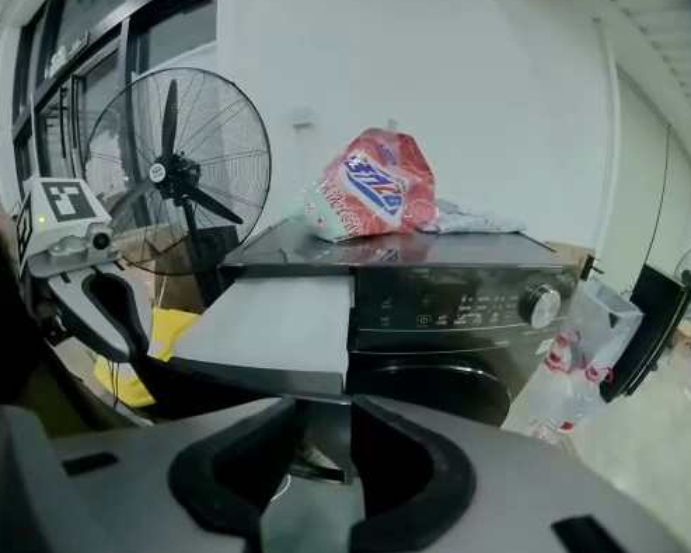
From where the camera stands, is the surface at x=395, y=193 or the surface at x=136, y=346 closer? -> surface at x=136, y=346
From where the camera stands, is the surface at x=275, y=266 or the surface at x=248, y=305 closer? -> surface at x=248, y=305
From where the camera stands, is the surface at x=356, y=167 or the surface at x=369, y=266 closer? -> surface at x=369, y=266
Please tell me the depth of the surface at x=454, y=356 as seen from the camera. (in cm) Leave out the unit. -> 30.0
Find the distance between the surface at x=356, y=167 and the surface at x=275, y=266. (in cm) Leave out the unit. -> 23.2
